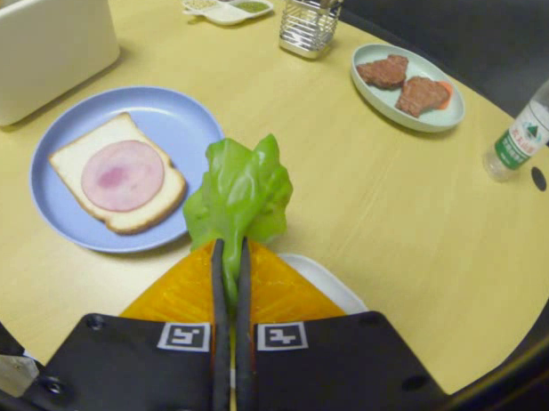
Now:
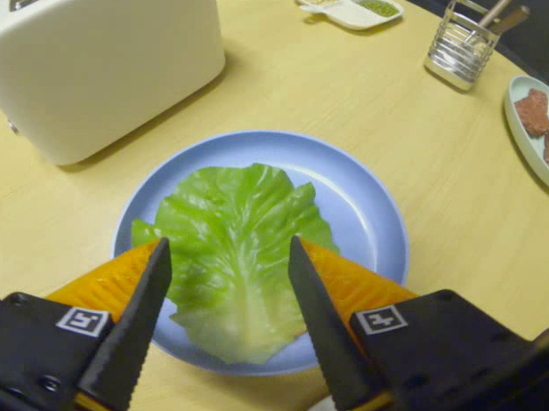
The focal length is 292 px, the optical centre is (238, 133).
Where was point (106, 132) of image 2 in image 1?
[34, 101]
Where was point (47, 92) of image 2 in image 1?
[0, 69]
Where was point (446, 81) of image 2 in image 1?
[295, 53]
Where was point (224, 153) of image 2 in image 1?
[109, 105]
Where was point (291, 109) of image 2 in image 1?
[163, 82]
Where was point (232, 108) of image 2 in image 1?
[121, 83]
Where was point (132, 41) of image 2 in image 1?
[52, 36]
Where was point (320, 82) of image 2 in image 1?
[188, 63]
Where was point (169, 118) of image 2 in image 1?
[78, 93]
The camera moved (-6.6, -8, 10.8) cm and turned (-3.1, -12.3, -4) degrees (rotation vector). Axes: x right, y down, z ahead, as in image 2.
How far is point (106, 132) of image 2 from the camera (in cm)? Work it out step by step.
In image 1: (34, 101)
Lens distortion: too large to triangulate
Depth: about 24.5 cm
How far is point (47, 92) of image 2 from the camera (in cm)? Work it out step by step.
In image 1: (0, 69)
Lens distortion: too large to triangulate
Depth: about 17.8 cm
